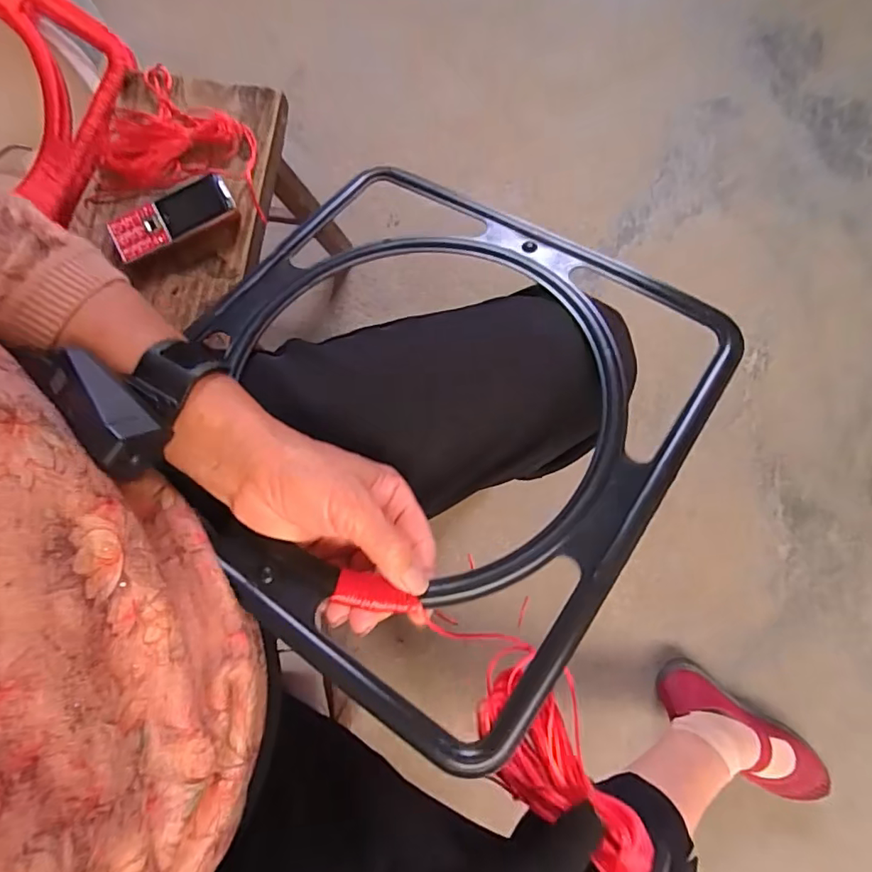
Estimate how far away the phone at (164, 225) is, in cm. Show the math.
Edges: (113, 245), (230, 191)
Physical span across the line of sight ≈ 13.7 cm
Apparent span = sqrt((230 - 113)^2 + (245 - 191)^2) = 129 px
Focal length ≈ 540 px
Depth = focal length * physical span / apparent span = 540 * 13.7 / 129 = 57.3 cm
